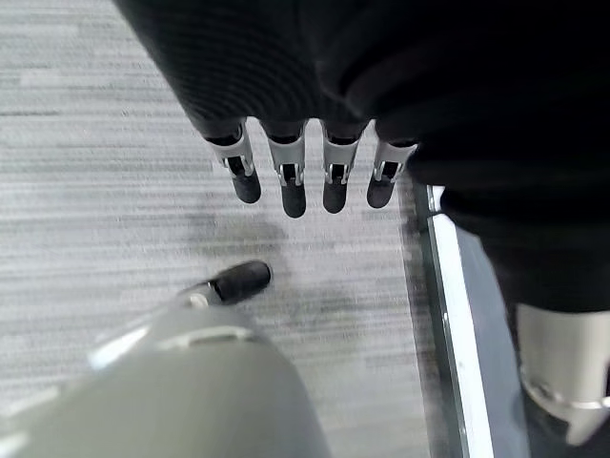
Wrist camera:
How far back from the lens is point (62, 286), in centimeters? 51.9 centimeters
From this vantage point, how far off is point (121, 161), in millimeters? 541 millimeters
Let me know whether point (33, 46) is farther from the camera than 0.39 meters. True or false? True
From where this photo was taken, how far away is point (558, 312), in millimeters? 67 millimeters
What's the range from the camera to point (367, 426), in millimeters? 570 millimeters
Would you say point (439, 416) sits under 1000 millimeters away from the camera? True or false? True
